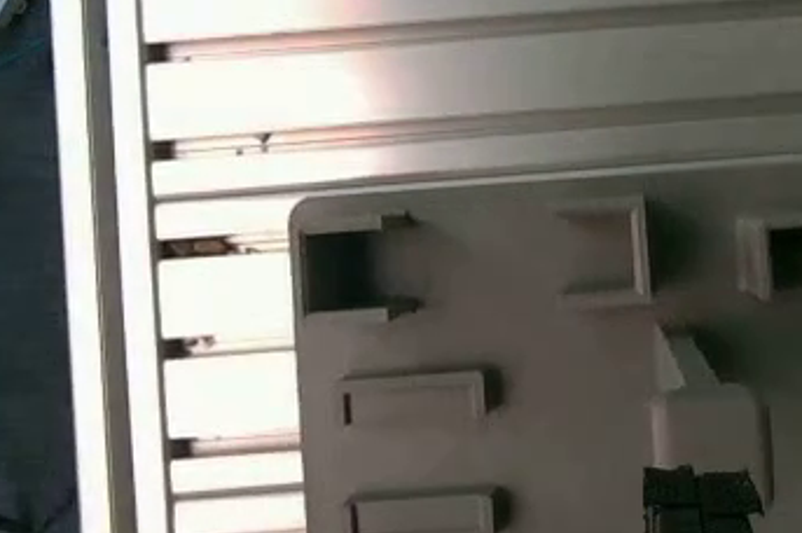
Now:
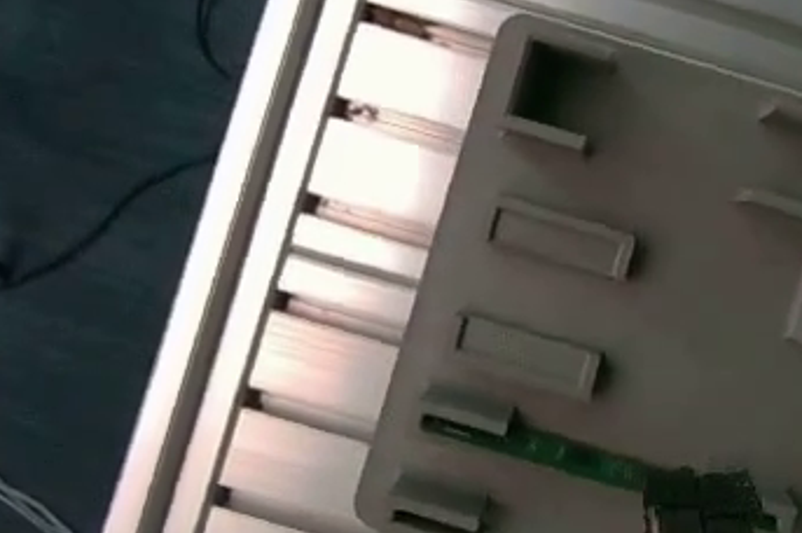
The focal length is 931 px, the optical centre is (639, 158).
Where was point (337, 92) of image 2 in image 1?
[163, 335]
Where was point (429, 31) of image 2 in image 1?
[230, 242]
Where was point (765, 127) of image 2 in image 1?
[564, 220]
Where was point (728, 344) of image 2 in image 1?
[610, 434]
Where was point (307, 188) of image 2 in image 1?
[168, 435]
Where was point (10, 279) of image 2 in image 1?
[32, 531]
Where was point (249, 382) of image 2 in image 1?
out of view
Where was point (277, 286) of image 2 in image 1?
out of view
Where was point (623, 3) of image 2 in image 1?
[397, 150]
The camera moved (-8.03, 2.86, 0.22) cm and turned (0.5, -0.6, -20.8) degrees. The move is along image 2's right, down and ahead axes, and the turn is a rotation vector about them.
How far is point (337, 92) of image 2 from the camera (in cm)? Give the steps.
Same point in image 1: (163, 335)
Lens distortion: small
Corrected for the turn = (163, 335) rotated by (-0.5, 0.6, 20.8) degrees = (142, 164)
Parallax in x = 142 - 337 = -195 px
Pixels from centre = 142 - 639 = -497 px
Depth = (focal length * move right - pixels from centre * move ahead) / parallax = (931 * (-8.03) - (-497) * 0.22) / (-195) = (-7475.93 - (-109.34)) / (-195) = -7366.59 / (-195) = 37.8 cm
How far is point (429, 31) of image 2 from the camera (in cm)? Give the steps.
Same point in image 1: (230, 242)
Lens distortion: small
Corrected for the turn = (230, 242) rotated by (-0.5, 0.6, 20.8) degrees = (237, 101)
Parallax in x = 237 - 429 = -192 px
Pixels from centre = 237 - 639 = -402 px
Depth = (focal length * move right - pixels from centre * move ahead) / parallax = (931 * (-8.03) - (-402) * 0.22) / (-192) = (-7475.93 - (-88.44)) / (-192) = -7387.49 / (-192) = 38.5 cm
